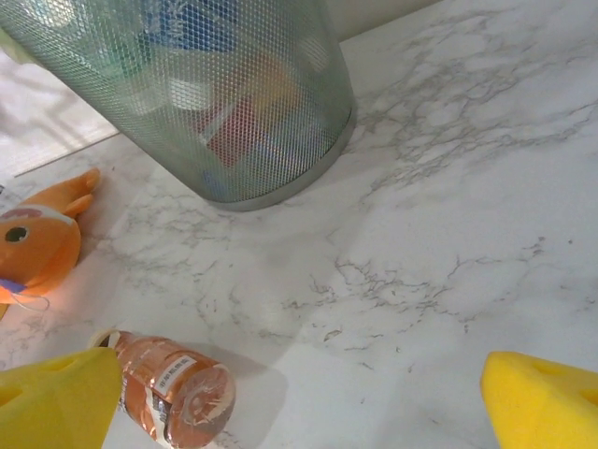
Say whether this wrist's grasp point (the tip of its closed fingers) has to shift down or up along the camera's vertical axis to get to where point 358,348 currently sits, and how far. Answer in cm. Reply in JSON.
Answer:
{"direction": "down", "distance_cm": 4.8}

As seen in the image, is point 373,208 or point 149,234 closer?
point 373,208

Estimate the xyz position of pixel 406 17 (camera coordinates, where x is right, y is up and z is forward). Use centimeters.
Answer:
(13.4, 26.0, 45.1)

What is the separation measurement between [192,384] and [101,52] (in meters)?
0.218

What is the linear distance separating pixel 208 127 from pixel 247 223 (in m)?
0.115

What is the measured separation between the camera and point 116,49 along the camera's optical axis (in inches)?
8.97

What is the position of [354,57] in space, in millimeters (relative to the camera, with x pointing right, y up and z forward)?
(69, 210, 451)

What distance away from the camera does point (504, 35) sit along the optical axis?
0.363 m

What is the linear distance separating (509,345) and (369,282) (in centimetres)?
9.9

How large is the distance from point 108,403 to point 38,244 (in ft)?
1.286

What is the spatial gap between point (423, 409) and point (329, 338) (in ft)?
0.255

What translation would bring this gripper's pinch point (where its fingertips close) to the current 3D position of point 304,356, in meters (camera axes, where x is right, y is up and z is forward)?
(0.003, -0.059, 0.177)

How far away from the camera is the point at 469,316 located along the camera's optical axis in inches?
9.31

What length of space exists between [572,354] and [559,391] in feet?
0.572

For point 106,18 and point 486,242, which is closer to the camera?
point 106,18

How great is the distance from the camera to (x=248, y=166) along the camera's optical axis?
32.4 cm

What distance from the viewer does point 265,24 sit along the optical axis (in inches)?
9.81

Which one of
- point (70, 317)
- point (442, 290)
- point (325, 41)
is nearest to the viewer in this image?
point (442, 290)

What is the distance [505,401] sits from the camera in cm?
8.4

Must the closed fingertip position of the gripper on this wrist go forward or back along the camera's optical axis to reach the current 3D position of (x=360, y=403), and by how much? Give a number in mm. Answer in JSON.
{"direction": "forward", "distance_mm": 143}

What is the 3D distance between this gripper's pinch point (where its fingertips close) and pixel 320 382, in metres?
0.177

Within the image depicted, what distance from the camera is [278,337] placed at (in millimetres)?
287

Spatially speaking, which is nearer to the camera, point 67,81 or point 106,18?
point 106,18

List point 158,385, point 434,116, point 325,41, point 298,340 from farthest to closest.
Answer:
point 434,116 > point 325,41 > point 298,340 > point 158,385

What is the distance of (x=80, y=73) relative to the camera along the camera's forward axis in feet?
0.819

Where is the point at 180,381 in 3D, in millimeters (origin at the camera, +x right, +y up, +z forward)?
(-74, -96, 229)

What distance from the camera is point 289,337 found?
0.283 metres
